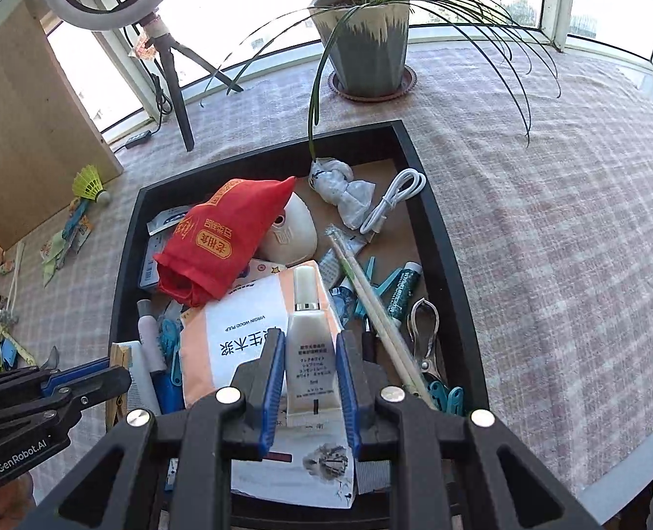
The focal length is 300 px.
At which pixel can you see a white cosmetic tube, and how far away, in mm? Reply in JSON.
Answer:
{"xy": [309, 340], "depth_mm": 120}

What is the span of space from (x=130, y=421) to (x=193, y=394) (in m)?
0.113

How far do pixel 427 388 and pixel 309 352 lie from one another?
12.4 centimetres

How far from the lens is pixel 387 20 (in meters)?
0.256

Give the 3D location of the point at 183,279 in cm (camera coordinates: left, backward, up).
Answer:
(10.5, -20.5, -1.1)

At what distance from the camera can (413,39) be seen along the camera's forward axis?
440 mm

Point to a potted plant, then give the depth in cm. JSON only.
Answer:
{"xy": [366, 46], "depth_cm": 29.0}

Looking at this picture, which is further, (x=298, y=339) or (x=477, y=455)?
(x=298, y=339)

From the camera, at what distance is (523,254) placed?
24.7 centimetres

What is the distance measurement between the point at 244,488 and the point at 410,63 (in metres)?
0.594

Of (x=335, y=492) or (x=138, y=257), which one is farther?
(x=138, y=257)

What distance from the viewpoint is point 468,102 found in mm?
347

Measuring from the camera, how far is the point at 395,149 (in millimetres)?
293

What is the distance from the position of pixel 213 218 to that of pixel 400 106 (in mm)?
304

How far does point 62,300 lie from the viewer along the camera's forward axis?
0.336m

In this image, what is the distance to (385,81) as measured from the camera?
34.5 cm

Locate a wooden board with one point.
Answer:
(15, 139)

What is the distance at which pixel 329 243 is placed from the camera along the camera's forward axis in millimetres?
276

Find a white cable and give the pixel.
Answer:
(395,198)

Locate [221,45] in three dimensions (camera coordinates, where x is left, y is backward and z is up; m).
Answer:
(0.187, -0.417, 0.402)

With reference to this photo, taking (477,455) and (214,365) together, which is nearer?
(477,455)
